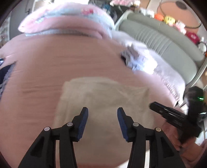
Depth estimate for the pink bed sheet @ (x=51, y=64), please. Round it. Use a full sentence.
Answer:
The picture puts the pink bed sheet @ (x=51, y=64) at a depth of 11 inches.
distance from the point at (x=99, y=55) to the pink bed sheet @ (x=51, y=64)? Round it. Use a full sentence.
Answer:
Between the point at (x=99, y=55) and the pink bed sheet @ (x=51, y=64), the distance is 11 inches.
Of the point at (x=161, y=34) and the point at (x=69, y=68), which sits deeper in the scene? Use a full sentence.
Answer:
Of the point at (x=161, y=34) and the point at (x=69, y=68), the one sitting further away is the point at (x=161, y=34).
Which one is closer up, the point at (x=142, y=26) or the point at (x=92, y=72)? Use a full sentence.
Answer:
Of the point at (x=142, y=26) and the point at (x=92, y=72), the shallower in depth is the point at (x=92, y=72).
